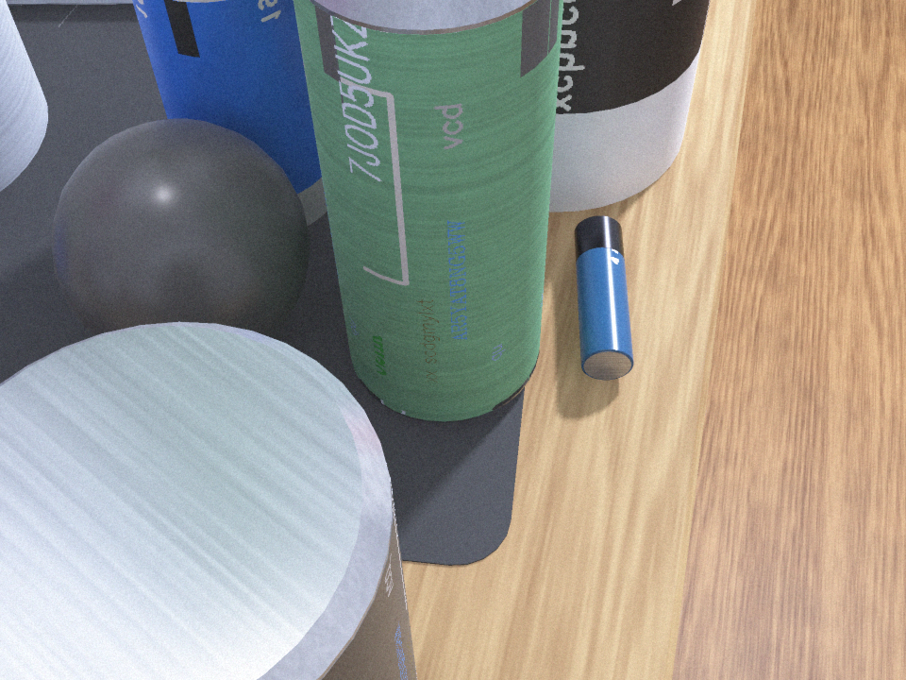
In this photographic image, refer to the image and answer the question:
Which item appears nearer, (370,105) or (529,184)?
(370,105)

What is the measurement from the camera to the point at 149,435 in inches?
6.51

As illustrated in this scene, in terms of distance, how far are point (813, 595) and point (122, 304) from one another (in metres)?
0.974

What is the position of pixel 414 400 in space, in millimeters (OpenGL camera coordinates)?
(-10, -16, -284)

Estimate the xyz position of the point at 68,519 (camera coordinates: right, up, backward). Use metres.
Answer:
(-0.055, -0.026, -0.157)

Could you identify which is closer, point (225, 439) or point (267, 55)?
point (225, 439)

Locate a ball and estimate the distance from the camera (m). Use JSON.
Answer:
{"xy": [180, 231], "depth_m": 0.259}

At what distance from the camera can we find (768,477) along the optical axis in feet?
3.850

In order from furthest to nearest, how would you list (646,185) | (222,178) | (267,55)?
(646,185) > (267,55) > (222,178)

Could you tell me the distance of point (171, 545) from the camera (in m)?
0.154

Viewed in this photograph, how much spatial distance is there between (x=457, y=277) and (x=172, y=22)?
103 mm

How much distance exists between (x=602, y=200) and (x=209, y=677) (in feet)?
0.758

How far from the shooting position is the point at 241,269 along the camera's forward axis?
26.6cm

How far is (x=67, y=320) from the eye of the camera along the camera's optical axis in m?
0.320

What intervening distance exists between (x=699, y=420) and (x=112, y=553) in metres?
0.183

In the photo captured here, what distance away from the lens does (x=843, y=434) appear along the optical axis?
120.4cm

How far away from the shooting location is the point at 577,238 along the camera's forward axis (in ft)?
1.060

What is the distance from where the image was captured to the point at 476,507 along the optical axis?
0.280 metres
